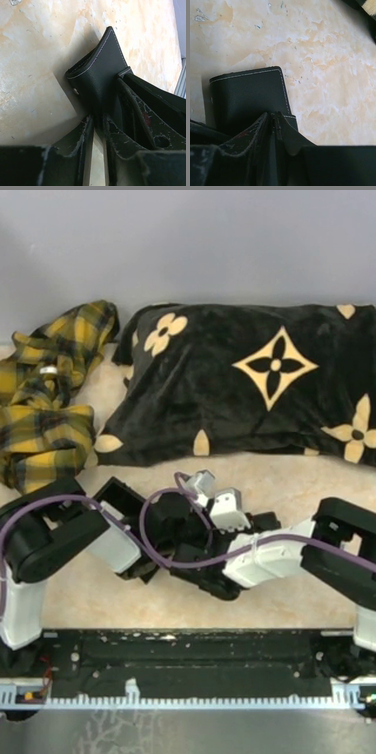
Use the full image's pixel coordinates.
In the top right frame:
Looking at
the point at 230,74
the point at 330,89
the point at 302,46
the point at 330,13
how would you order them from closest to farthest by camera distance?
the point at 230,74, the point at 302,46, the point at 330,89, the point at 330,13

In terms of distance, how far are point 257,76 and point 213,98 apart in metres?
0.041

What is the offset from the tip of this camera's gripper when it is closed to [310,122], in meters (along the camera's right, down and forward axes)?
(0.045, 0.014, 0.059)

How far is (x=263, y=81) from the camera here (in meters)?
0.152

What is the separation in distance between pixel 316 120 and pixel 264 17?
0.446ft

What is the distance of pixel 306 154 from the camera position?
1.39 inches

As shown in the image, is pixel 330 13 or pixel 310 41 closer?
pixel 310 41

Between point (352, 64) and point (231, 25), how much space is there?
0.210 meters

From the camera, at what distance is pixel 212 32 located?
0.145 m

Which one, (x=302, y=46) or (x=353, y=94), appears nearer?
(x=302, y=46)

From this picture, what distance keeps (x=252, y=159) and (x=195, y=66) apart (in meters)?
0.099

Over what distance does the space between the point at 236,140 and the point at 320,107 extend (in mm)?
154

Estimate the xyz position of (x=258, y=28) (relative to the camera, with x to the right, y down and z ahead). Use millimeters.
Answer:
(-26, -69, 177)

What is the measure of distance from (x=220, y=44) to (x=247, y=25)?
0.039 meters

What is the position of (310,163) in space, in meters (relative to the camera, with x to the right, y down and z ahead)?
(0.006, 0.014, 0.034)

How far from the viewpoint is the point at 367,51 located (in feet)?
1.079

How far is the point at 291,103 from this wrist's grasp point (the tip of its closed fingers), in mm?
50

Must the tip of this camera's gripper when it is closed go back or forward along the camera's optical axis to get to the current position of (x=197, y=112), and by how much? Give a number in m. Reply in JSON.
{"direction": "back", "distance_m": 0.019}

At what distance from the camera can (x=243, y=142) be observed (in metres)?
0.082

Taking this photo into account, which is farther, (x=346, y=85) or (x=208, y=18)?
(x=346, y=85)

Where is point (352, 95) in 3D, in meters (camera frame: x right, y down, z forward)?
(0.110, 0.005, 0.274)

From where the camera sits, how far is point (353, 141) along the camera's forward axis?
10.24 inches

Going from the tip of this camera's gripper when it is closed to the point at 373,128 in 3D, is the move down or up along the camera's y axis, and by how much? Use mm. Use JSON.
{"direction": "down", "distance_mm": 41}

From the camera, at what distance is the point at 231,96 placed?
0.435ft

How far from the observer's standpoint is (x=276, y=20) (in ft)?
0.635

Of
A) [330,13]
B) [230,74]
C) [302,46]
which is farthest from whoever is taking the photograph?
[330,13]

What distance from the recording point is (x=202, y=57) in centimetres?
13.7
